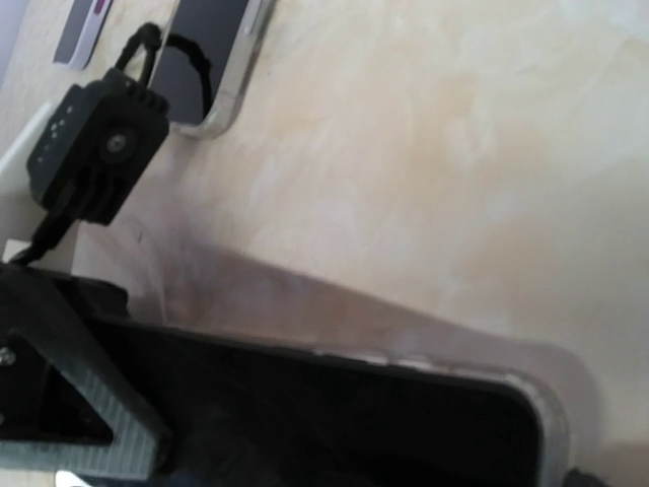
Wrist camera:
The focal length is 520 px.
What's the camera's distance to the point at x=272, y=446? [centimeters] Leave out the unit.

12.2

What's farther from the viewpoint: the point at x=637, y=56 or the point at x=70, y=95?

point at x=70, y=95

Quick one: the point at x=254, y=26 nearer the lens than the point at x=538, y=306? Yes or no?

no

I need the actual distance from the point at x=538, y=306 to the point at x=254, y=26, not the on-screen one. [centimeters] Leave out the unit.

15.0

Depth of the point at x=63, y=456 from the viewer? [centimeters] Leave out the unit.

13.9

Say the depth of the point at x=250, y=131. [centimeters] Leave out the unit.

19.4

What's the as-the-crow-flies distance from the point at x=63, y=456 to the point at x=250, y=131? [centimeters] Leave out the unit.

13.0

